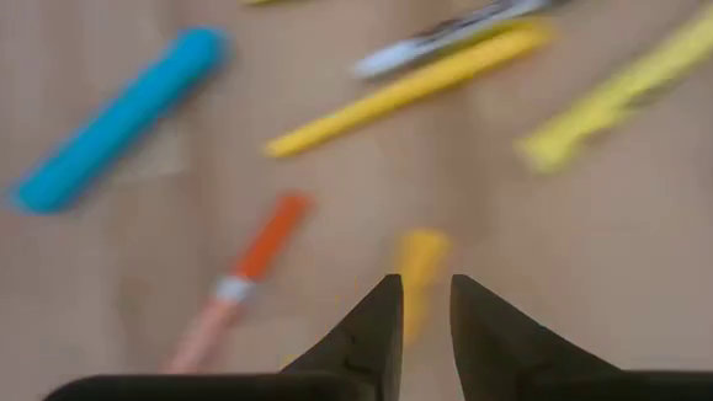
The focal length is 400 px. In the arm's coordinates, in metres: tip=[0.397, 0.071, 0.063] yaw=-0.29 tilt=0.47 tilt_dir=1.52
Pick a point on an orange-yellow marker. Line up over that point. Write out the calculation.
Orange-yellow marker: at (419, 266)
Where the gripper would land: (433, 280)
Offset right in the picture ≈ -0.006 m
Offset up in the picture ≈ 0.006 m
Picture right, in the arm's axes = (cos(yaw), sin(yaw)) = (cos(-0.29), sin(-0.29)) = (0.958, -0.286)
Picture up, in the arm's axes = (-sin(yaw), cos(yaw)) = (0.286, 0.958)
Move = offset right · picture right + offset up · picture up = -0.006 · (0.958, -0.286) + 0.006 · (0.286, 0.958) = (-0.004, 0.007) m
Goal = tip + move = (0.397, 0.071) + (-0.004, 0.007) = (0.393, 0.078) m
Distance to move = √((-0.004)² + 0.007²) = 0.008 m
Lined up already (within 0.02 m)? 0.008 < 0.02, so yes
